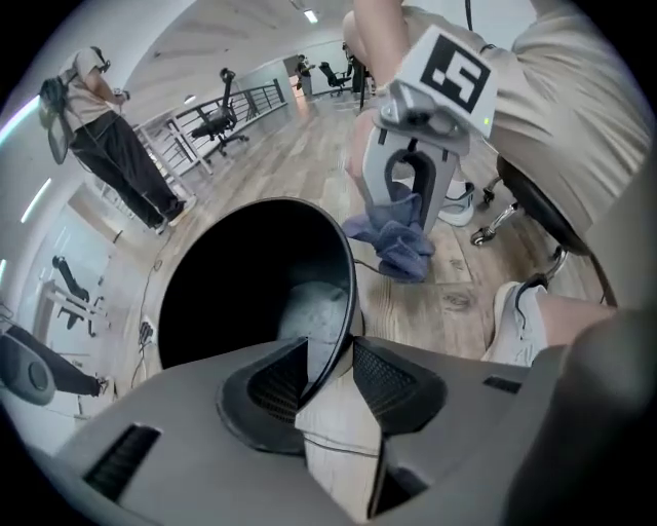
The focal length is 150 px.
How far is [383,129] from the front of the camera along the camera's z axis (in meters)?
0.109

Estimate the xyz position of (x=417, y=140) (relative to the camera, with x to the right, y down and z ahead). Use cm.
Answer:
(8.2, -11.5, 11.2)

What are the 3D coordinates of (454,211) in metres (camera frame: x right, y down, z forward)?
(0.341, -0.142, 0.347)

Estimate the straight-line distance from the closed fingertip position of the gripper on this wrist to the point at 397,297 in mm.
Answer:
256

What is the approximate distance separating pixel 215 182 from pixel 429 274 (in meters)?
1.592

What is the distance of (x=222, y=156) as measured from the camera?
5.160 feet

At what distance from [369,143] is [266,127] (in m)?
2.800

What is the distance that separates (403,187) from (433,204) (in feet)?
0.134

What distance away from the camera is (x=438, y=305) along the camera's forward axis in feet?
0.950

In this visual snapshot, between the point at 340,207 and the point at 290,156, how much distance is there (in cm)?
68.9

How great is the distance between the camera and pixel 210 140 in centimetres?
148.7

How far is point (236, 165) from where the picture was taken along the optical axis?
111.5 centimetres

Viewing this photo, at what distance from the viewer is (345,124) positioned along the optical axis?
103.8 cm

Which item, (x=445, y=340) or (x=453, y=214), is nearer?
(x=445, y=340)

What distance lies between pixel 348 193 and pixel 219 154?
2507 millimetres

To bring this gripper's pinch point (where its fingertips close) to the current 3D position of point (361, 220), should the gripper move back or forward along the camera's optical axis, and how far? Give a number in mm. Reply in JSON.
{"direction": "forward", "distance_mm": 61}

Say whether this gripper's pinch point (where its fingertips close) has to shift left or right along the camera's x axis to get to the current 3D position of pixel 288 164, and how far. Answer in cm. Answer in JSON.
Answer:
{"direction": "left", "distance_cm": 24.6}

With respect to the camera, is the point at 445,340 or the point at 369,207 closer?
the point at 369,207

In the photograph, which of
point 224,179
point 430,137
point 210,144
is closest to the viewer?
point 430,137

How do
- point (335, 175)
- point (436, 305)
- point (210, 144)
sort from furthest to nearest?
1. point (210, 144)
2. point (335, 175)
3. point (436, 305)

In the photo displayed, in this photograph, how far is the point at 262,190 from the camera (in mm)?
714

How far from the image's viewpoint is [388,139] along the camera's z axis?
0.112m

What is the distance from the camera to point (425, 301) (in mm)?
302

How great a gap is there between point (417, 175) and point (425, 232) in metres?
0.065

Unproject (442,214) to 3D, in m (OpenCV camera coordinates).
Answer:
(0.323, -0.140, 0.376)

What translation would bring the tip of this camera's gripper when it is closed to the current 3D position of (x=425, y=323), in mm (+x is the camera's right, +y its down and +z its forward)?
(190, 72, 171)

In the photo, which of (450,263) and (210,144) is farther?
(210,144)
